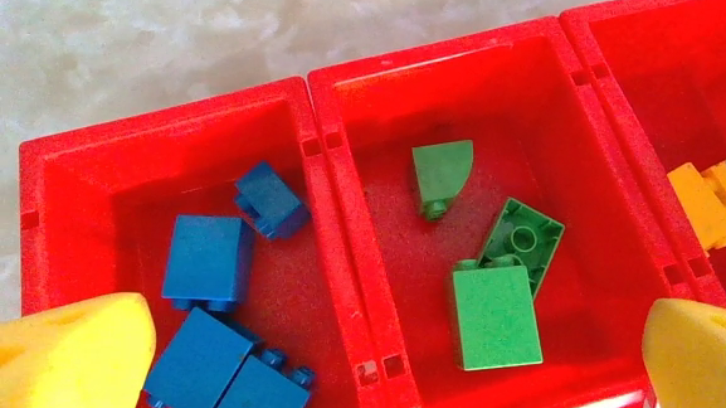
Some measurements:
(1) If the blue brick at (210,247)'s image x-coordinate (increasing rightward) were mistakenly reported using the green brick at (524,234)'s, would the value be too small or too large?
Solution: Too large.
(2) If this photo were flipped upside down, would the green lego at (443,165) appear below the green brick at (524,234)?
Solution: Yes.
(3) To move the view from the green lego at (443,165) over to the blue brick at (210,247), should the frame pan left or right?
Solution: Left.
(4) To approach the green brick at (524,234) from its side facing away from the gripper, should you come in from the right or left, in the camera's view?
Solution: Right.
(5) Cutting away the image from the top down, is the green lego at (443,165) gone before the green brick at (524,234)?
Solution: Yes.
